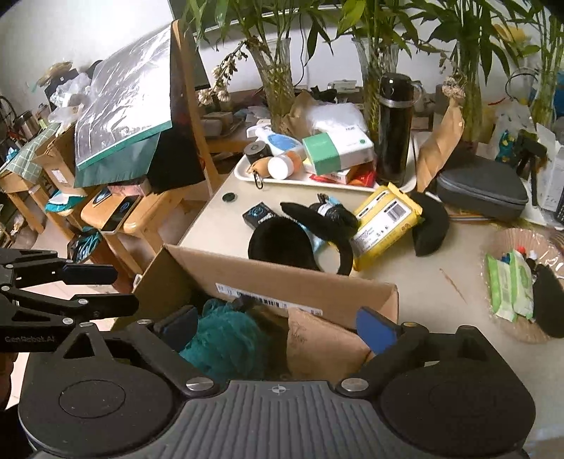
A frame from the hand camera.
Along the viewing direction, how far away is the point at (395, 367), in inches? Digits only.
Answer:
2.5
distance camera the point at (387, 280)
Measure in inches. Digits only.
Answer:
15.7
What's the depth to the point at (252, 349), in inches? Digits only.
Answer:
11.0
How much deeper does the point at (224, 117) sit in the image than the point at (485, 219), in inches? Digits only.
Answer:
23.9
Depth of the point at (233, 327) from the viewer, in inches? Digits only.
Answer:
11.1
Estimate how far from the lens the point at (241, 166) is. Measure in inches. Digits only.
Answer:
25.7
